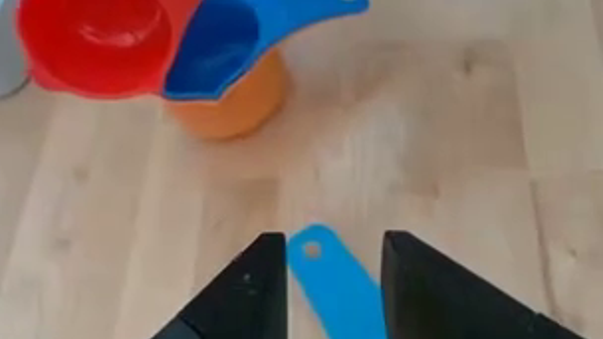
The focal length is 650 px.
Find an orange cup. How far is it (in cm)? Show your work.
Pixel: (219, 119)
Edge pixels: (186, 127), (289, 77)
Size in pixels = √((289 − 186)² + (127 − 77)²) = 114 px
True size ≈ 7.1 cm
Distance = focal length × true size / size in pixels = 650 × 7.1 / 114 = 40.5 cm
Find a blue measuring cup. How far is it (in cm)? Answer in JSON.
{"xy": [241, 24], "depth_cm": 39.1}
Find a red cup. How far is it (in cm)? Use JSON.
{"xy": [108, 2], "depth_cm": 30.6}
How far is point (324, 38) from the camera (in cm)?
42.7
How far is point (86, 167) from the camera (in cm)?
44.4
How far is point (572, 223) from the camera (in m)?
0.312
